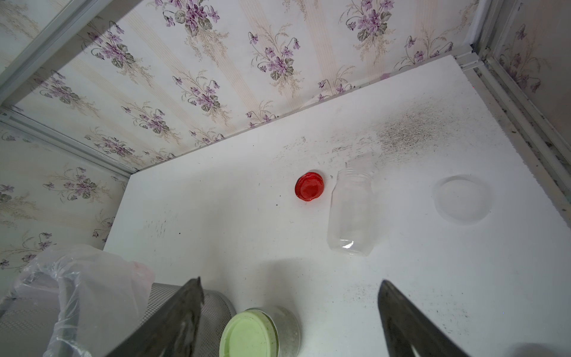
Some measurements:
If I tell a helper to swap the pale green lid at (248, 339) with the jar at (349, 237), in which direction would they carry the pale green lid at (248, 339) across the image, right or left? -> right
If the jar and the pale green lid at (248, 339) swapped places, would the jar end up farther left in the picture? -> yes
